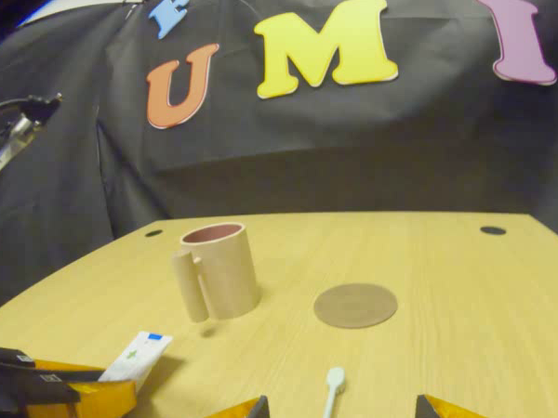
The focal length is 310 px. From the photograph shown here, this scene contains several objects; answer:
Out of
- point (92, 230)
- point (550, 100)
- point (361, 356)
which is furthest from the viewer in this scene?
point (92, 230)

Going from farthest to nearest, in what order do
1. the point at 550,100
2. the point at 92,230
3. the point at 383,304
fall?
the point at 92,230
the point at 550,100
the point at 383,304

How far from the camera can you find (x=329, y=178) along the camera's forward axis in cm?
74.6

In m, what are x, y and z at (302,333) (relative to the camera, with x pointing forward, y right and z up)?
(0.270, 0.020, -0.139)

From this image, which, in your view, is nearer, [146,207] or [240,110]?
[240,110]

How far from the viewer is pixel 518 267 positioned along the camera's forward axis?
0.318 m

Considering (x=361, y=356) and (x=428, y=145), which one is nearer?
(x=361, y=356)

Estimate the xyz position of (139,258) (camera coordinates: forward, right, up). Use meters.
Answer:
(0.623, -0.323, -0.109)

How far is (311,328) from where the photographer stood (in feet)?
0.913

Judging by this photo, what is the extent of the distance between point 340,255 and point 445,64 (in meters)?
0.556

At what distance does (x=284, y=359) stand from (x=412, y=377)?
114 mm

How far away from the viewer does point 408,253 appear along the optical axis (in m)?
0.431

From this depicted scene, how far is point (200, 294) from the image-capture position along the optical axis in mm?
283

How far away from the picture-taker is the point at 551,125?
44.0cm

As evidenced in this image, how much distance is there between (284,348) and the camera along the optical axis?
0.251 meters

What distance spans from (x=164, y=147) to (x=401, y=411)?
1.043 m

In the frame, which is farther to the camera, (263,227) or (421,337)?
(263,227)

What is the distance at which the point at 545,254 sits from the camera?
0.340 metres

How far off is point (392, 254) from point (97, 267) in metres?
0.656

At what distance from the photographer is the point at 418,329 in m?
0.241

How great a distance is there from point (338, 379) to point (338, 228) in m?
0.446

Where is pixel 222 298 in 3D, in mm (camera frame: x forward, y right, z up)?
(317, -66, -110)

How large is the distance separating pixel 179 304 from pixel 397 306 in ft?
0.927
